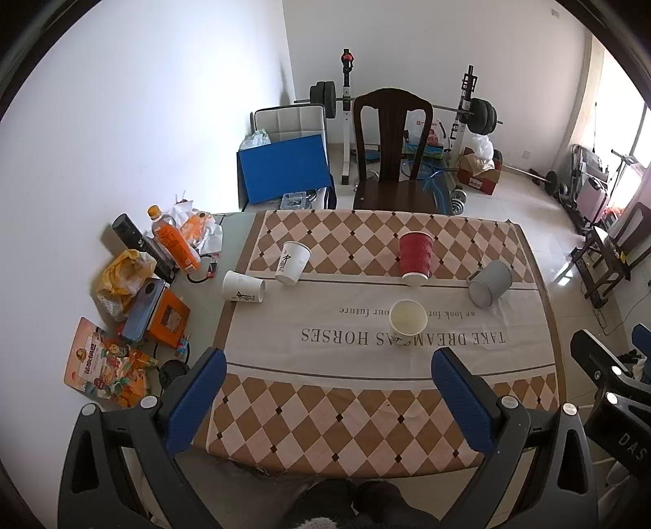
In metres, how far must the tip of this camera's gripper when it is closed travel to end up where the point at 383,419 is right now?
0.39

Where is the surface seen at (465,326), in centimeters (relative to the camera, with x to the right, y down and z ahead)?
(32.1, 11.6, 50.6)

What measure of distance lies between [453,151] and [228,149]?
6.381 feet

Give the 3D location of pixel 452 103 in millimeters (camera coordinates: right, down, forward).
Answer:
(1160, -1587, 1682)

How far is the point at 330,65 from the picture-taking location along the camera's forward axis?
5.233 ft

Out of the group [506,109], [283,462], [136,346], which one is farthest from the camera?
[506,109]

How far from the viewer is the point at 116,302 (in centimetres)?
44.0

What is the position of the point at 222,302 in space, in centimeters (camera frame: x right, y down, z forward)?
(-26.1, 6.7, 58.6)

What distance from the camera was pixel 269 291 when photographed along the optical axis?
59.4 cm

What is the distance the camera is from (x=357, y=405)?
1.434 ft

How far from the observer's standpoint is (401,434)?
395mm

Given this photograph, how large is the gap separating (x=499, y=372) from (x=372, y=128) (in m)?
2.30

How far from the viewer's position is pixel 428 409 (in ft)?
1.36

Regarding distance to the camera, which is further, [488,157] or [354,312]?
[488,157]

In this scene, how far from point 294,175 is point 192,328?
912 millimetres

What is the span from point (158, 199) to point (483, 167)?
221.0 cm

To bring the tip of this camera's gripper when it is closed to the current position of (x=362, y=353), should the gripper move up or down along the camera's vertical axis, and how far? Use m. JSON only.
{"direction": "down", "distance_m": 0.125}

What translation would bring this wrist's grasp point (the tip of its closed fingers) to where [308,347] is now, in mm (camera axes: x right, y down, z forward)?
(-38, 116, 381)

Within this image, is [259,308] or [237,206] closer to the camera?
[259,308]

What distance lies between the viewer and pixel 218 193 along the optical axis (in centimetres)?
96.6

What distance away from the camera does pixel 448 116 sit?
1756 mm

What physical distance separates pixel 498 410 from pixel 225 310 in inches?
23.51

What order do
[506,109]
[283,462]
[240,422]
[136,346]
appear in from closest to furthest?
1. [283,462]
2. [240,422]
3. [136,346]
4. [506,109]

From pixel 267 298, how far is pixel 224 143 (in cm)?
79.9

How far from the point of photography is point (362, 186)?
4.376 ft

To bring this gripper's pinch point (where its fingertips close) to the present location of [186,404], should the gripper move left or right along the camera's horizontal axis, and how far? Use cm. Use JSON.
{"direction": "left", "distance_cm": 5.0}

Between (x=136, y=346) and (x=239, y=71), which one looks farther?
(x=239, y=71)
